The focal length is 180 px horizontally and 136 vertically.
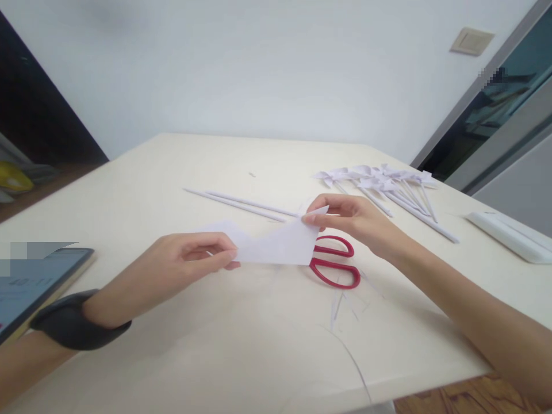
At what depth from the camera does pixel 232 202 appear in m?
0.375

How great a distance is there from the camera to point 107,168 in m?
0.494

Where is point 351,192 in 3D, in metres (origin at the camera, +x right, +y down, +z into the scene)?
(0.197, -0.049, 0.456)

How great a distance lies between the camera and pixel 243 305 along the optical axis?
0.208 m

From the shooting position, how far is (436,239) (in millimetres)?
319

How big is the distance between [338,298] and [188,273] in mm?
180

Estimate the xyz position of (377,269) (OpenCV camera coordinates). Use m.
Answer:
(0.148, 0.121, 0.253)

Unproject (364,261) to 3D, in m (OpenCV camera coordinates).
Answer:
(0.136, 0.111, 0.267)

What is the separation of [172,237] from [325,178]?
422 millimetres

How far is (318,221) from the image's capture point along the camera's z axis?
0.189m

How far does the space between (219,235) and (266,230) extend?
130mm

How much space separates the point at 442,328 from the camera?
18.5 centimetres

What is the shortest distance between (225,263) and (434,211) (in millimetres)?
480

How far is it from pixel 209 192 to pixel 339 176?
345 millimetres

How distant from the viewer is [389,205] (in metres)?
0.406

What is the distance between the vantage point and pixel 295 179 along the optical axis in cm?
49.2

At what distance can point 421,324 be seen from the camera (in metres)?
0.189
